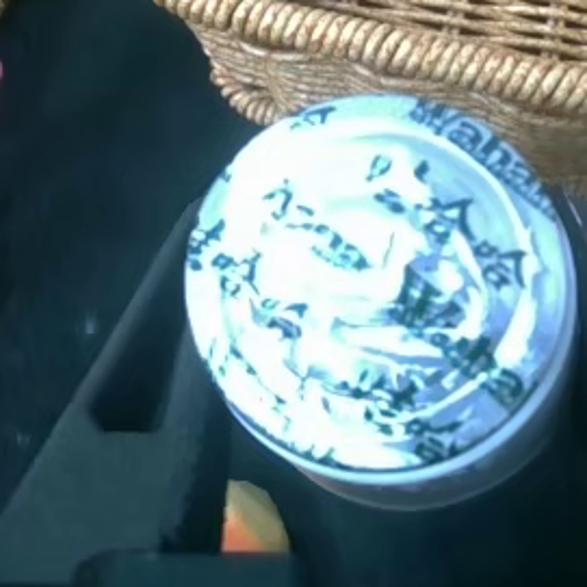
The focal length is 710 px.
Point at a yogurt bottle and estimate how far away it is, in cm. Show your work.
Position in the image: (382, 280)
Edges: (187, 302), (577, 302)
Apparent size = 577 - 187 = 390 px
Real size ≈ 5.1 cm
Depth = focal length * real size / apparent size = 710 * 5.1 / 390 = 9.3 cm
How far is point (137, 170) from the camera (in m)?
0.215
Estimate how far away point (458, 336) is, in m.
0.085
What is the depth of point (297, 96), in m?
0.184
